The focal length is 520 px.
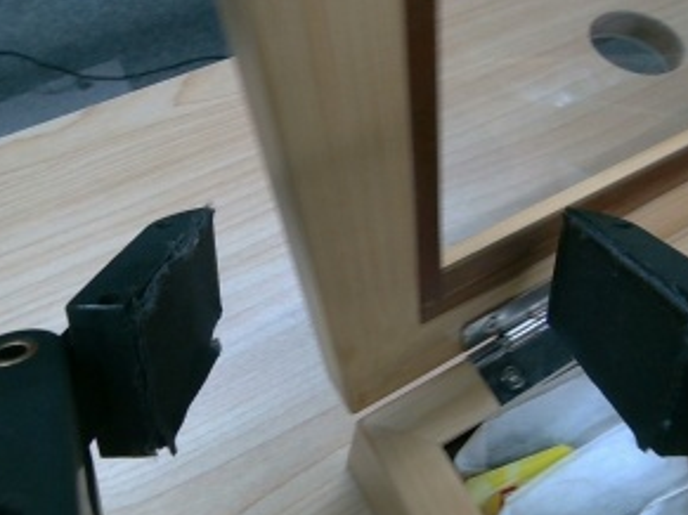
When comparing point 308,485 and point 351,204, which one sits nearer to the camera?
point 351,204

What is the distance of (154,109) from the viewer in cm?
23.9

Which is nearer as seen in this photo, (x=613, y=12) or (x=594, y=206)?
(x=594, y=206)

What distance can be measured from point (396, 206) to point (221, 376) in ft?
0.417

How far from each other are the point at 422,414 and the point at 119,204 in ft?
0.537

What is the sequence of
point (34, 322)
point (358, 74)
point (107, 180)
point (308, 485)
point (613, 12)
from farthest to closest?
1. point (613, 12)
2. point (107, 180)
3. point (34, 322)
4. point (308, 485)
5. point (358, 74)

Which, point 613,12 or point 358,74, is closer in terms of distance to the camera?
point 358,74

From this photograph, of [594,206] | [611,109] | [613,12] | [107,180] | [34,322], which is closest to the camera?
[594,206]

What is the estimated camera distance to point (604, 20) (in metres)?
0.280

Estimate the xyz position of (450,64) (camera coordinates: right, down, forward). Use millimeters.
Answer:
(54, -98, 258)

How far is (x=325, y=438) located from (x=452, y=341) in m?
0.083

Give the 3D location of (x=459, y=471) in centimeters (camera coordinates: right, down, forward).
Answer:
(2.8, 5.2, 12.5)

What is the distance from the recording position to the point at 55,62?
45.94 inches

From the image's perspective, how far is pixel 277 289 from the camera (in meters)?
0.197

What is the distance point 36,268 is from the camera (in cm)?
19.9

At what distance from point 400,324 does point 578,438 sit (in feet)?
0.220

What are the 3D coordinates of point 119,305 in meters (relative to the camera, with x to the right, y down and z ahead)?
(-0.030, 0.006, 0.069)

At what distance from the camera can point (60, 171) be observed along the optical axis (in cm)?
22.1

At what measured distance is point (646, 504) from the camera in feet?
0.406

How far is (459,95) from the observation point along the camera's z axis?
0.249 m

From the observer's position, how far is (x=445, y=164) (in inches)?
8.96

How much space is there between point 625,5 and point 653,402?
0.292 m
